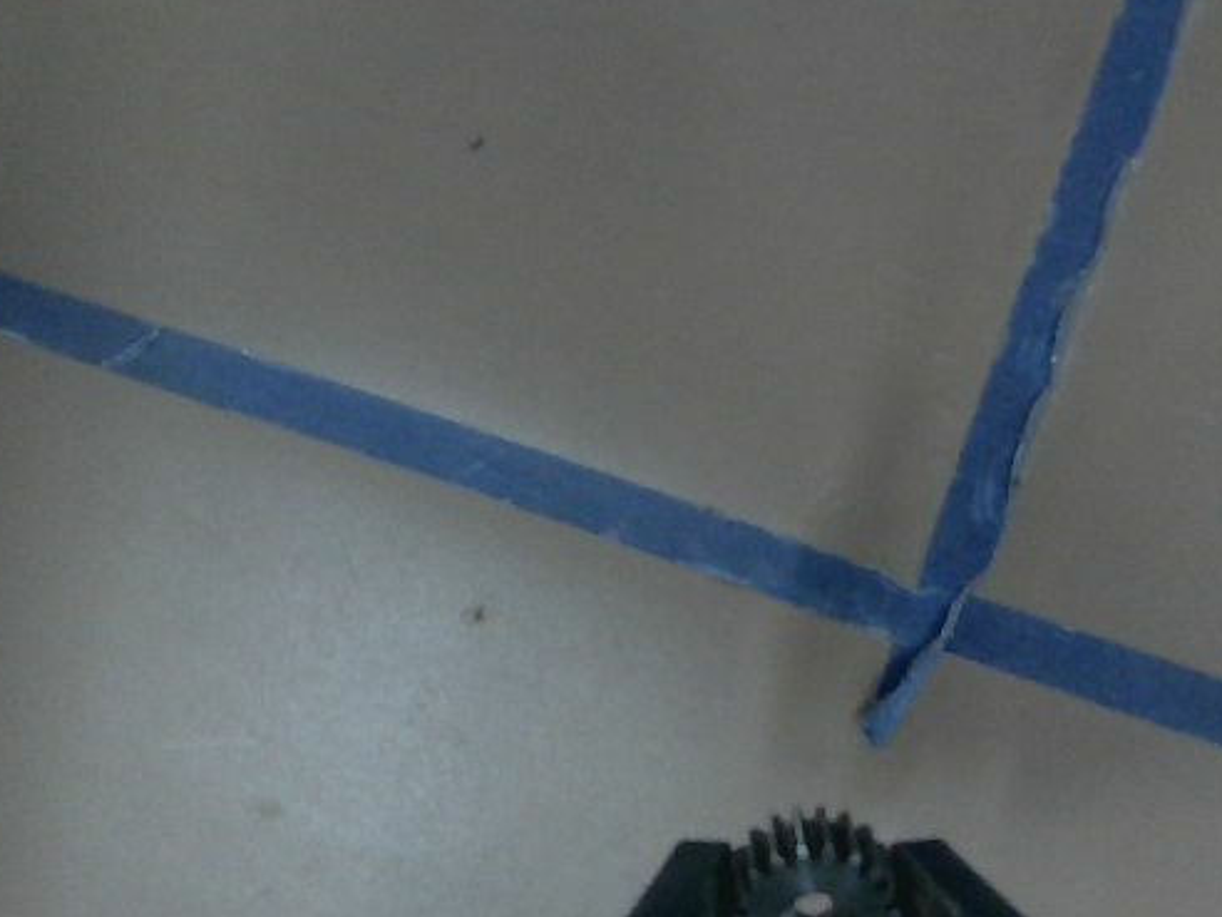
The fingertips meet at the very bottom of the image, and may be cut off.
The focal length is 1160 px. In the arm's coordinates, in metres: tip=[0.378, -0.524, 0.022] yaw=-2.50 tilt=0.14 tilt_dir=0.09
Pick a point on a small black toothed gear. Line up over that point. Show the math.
Small black toothed gear: at (803, 913)
Where the gripper would land: (815, 842)
Gap right in the image ≈ -0.001 m
Gap up in the image ≈ 0.004 m
Image right, in the arm's axes = (cos(yaw), sin(yaw)) = (cos(-2.50), sin(-2.50)) = (-0.801, -0.598)
Image up, in the arm's axes = (-sin(yaw), cos(yaw)) = (0.598, -0.801)
Move = gap right × image right + gap up × image up = -0.001 × (-0.801, -0.598) + 0.004 × (0.598, -0.801) = (0.003, -0.003) m
Target = tip + move = (0.378, -0.524) + (0.003, -0.003) = (0.381, -0.527) m
Length of the move = √(0.003² + (-0.003)²) = 0.004 m
Lined up before moving (within 0.02 m)? 0.004 < 0.02, so yes
